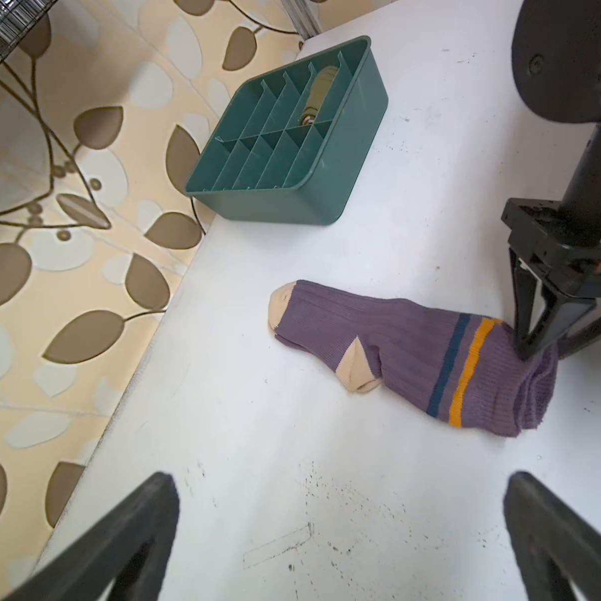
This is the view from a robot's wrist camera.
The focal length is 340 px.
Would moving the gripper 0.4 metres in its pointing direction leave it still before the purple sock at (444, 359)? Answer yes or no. no
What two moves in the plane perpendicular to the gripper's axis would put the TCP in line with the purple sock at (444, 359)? 0.091 metres to the right; 0.086 metres down
